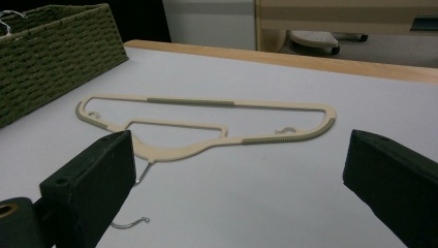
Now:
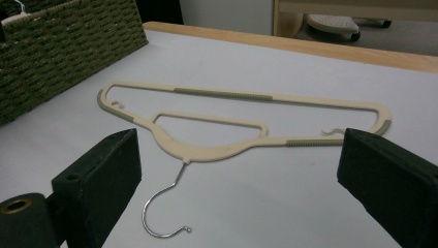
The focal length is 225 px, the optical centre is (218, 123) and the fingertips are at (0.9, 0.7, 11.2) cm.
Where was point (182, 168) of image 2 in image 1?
[147, 168]
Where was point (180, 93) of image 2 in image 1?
[152, 102]
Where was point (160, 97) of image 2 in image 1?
[134, 107]
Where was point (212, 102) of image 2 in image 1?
[180, 109]
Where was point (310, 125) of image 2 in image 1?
[265, 125]
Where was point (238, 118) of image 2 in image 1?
[202, 122]
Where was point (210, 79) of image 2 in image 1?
[181, 89]
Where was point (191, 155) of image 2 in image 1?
[156, 156]
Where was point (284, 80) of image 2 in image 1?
[247, 87]
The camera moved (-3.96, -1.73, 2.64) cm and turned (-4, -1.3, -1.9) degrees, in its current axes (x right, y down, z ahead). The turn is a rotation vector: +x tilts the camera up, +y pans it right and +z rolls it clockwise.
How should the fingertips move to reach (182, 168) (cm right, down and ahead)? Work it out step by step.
Same point in image 1: (147, 168)
Lens distortion: small
Corrected for the turn = (147, 168) rotated by (4, 1.3, 1.9) degrees = (152, 149)
Disparity in x = 152 - 182 = -30 px
Pixels from centre = 152 - 218 = -66 px
Depth = (focal length × move right - pixels from centre × move ahead) / disparity = (225 × (-3.96) - (-66) × 2.64) / (-30) = (-891 - (-174.24)) / (-30) = -716.76 / (-30) = 23.9 cm
Right of the camera = (x - centre x) × depth / focal length = (182 - 218) × 23.9 / 225 = -3.8 cm
Down from the camera = (y - centre y) × depth / focal length = (168 - 123) × 23.9 / 225 = 4.8 cm
From the fingertips = (right, down, depth) - fingertips = (-3.8, 4.8, 23.9) - (0.9, 0.7, 11.2) = (-4.7, 4.1, 12.7) cm
Would closing now pinch that exact spot? no
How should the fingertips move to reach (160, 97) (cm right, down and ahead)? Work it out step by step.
Same point in image 1: (134, 107)
Lens distortion: small
Corrected for the turn = (134, 107) rotated by (4, 1.3, 1.9) degrees = (140, 89)
Disparity in x = 140 - 160 = -20 px
Pixels from centre = 140 - 218 = -78 px
Depth = (focal length × move right - pixels from centre × move ahead) / disparity = (225 × (-3.96) - (-78) × 2.64) / (-20) = (-891 - (-205.92)) / (-20) = -685.08 / (-20) = 34.3 cm
Right of the camera = (x - centre x) × depth / focal length = (160 - 218) × 34.3 / 225 = -8.8 cm
Down from the camera = (y - centre y) × depth / focal length = (97 - 123) × 34.3 / 225 = -4.0 cm
From the fingertips = (right, down, depth) - fingertips = (-8.8, -4.0, 34.3) - (0.9, 0.7, 11.2) = (-9.7, -4.7, 23.1) cm
Would closing now pinch that exact spot? no
